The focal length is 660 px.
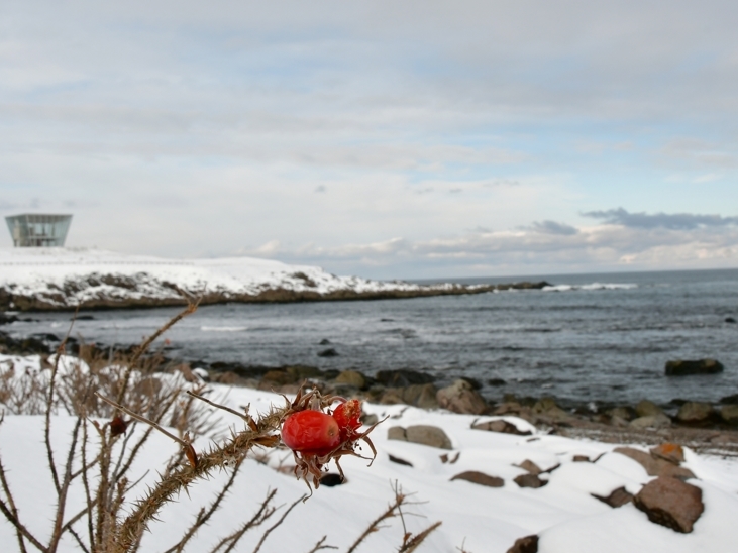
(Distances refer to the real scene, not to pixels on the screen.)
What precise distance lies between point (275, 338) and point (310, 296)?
32.2 m

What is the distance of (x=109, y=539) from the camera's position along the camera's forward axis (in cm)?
95

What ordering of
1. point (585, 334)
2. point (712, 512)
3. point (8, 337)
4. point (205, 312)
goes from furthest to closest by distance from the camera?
point (205, 312) → point (585, 334) → point (8, 337) → point (712, 512)

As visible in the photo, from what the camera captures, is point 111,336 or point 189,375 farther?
point 111,336

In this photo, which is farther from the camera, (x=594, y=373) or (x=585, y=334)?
(x=585, y=334)

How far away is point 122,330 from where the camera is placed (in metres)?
32.0

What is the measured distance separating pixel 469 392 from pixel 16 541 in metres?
13.2

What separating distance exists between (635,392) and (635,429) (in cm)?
540

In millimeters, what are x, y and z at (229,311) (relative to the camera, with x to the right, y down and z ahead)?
(-10501, 2617, 50214)

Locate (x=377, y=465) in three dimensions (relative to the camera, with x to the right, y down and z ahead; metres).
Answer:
(0.07, 1.60, 5.66)

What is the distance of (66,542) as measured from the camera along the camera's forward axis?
7.19 feet

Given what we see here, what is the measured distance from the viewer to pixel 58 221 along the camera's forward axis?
68680 mm

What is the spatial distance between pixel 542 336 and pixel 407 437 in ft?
78.9

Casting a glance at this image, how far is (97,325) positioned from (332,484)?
35.6 m

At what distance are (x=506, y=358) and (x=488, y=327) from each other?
11.9 m

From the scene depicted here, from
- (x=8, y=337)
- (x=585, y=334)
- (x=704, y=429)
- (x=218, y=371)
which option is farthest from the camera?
(x=585, y=334)

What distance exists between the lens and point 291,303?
194 feet

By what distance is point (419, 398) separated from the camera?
1530 centimetres

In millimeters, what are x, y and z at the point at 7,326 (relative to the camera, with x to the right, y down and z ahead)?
(-18002, 2481, 33307)

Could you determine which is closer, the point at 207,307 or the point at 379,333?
the point at 379,333

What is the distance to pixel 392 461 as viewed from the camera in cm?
615

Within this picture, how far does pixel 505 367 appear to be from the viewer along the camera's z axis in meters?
22.0

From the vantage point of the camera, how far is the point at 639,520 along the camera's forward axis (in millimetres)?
3510
